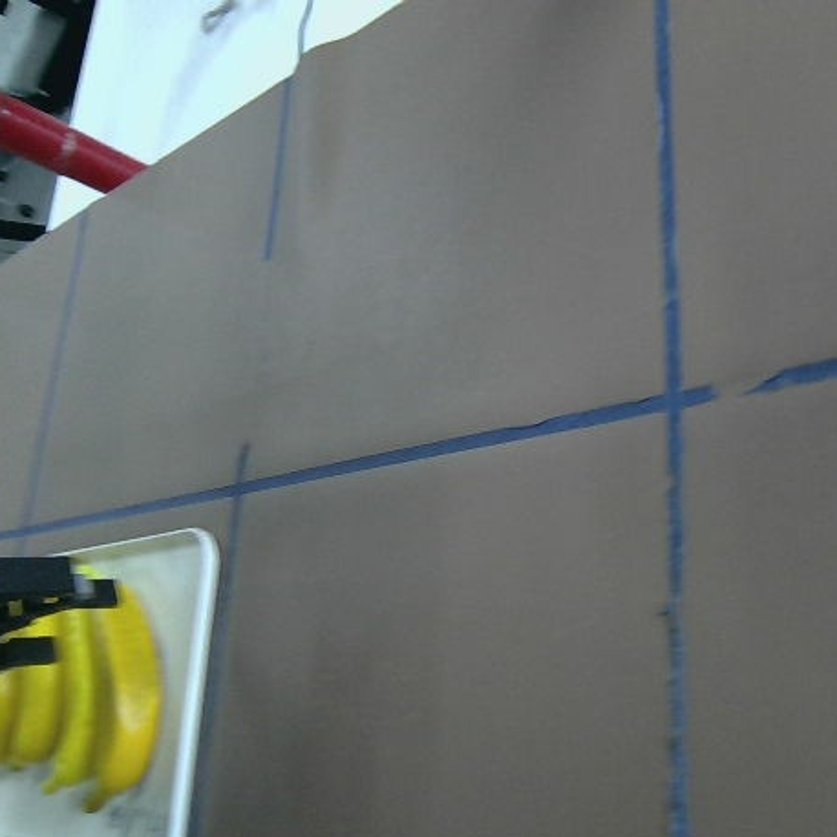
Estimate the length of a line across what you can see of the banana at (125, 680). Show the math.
True span ≈ 17.1 cm
Endpoints: (121, 791), (129, 588)
Span in pixels = sqrt((129 - 121)^2 + (791 - 588)^2) = 203 px
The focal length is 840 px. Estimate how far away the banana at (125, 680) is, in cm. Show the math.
Depth = focal length * true span / span in pixels = 840 * 17.1 / 203 = 70.8 cm
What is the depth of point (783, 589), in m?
0.397
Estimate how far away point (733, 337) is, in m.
0.445
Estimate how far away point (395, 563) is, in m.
0.560
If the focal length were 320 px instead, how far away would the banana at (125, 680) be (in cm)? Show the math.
Depth = focal length * true span / span in pixels = 320 * 17.1 / 203 = 27.0 cm
